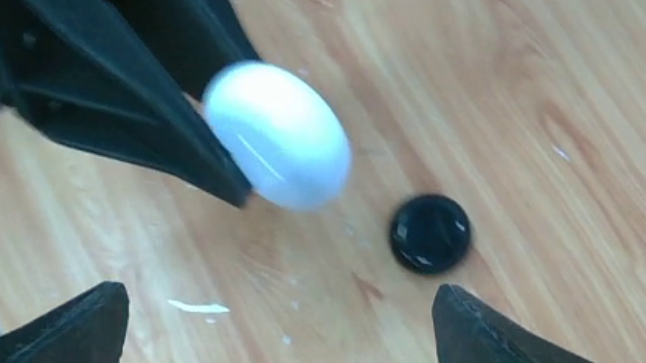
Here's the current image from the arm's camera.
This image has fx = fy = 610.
1. To make the black puck located at x=430, y=225 as far from the camera as the white puck located at x=283, y=135, which way would the black puck located at x=430, y=225 need to move, toward the camera or away from the camera?
toward the camera
2. Imagine walking toward the camera from a point far beyond both objects along its line of sight. Which would you reach first, the black puck located at x=430, y=225 or the white puck located at x=283, y=135?
the black puck
3. Scanning this photo from top to bottom, which of the white puck located at x=283, y=135 or the black puck located at x=430, y=225 do you reach last?
the black puck
4. A pointer held at the black puck located at x=430, y=225 should indicate the white puck located at x=283, y=135. Which way in the image does it aim horizontally, left or right?
left
5. Relative to the black puck located at x=430, y=225, is a leftward gripper move in the camera view a move toward or away from it?
away from
